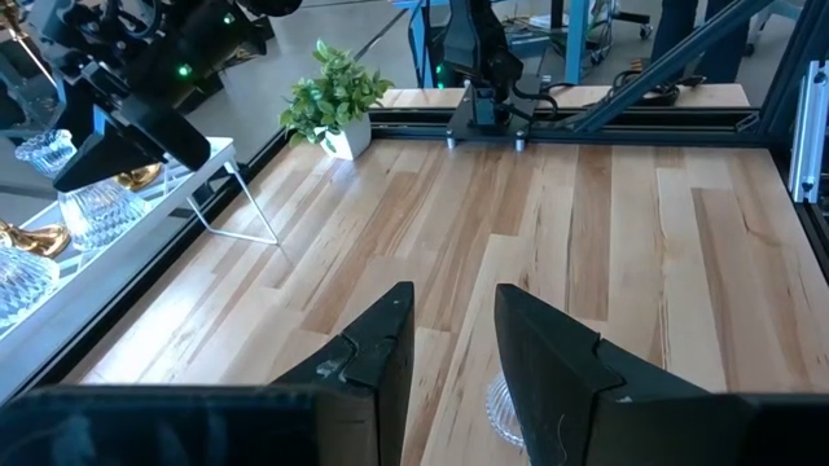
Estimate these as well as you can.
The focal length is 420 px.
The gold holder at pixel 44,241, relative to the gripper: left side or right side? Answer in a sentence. For alignment with the gold holder at pixel 44,241, the direction of travel is left.
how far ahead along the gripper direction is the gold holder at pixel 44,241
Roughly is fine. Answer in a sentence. Looking down the gripper's axis, the fingertips are behind the gold holder at pixel 44,241 by 0.24 m.
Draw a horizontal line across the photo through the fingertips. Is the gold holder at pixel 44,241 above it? Yes.
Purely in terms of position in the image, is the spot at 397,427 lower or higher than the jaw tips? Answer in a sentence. The spot at 397,427 is lower in the image.
